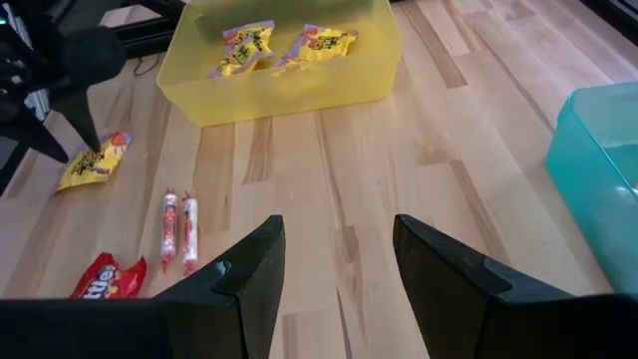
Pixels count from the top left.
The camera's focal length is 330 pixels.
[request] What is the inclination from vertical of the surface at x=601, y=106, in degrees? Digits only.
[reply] 3
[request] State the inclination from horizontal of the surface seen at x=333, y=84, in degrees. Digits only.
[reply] 88
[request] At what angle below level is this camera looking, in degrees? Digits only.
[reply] 54
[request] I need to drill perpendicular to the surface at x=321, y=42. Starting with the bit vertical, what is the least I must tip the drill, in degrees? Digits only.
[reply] 3
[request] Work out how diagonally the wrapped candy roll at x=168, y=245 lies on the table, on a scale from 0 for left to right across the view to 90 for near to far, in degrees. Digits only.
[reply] 76
